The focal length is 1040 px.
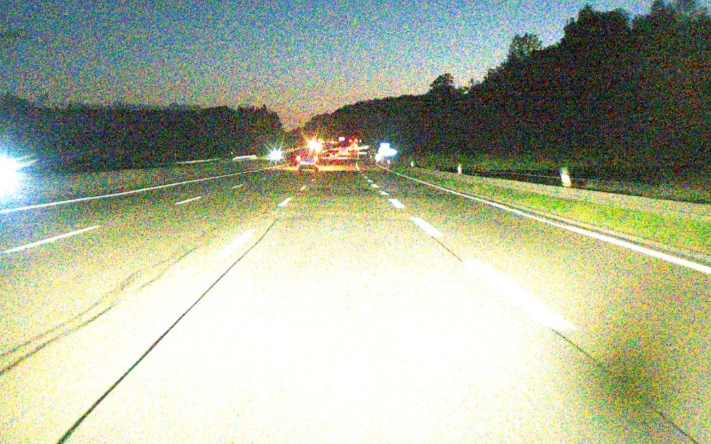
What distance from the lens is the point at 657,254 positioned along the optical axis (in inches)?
718

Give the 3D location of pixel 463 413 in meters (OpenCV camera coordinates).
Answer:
(0.67, 1.13, 6.56)

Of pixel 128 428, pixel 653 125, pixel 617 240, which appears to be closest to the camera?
pixel 128 428

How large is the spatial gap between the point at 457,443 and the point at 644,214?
1843 centimetres

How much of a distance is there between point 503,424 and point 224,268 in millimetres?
9001

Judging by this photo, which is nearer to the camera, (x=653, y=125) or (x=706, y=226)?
(x=706, y=226)

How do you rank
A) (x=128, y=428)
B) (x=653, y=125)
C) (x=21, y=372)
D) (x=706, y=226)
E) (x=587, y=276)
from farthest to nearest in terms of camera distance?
1. (x=653, y=125)
2. (x=706, y=226)
3. (x=587, y=276)
4. (x=21, y=372)
5. (x=128, y=428)

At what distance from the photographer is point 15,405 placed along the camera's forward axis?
663 centimetres

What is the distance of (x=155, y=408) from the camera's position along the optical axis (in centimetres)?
663

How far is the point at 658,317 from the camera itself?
35.2 feet

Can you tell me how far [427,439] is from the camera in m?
5.95

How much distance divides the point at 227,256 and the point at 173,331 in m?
7.46

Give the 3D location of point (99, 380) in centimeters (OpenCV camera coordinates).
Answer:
(-180, 106, 743)

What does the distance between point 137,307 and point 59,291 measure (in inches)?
69.4

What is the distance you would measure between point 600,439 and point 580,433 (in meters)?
0.12

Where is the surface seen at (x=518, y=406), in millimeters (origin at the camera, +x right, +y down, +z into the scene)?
(1049, 1126, 6785)

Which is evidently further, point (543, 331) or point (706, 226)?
point (706, 226)

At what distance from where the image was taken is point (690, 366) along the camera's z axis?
8140 mm

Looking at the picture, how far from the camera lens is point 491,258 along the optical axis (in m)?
17.0

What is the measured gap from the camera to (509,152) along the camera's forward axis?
71556 mm

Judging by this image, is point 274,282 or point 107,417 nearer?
point 107,417

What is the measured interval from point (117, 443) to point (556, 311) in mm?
6354

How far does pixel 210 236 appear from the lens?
834 inches
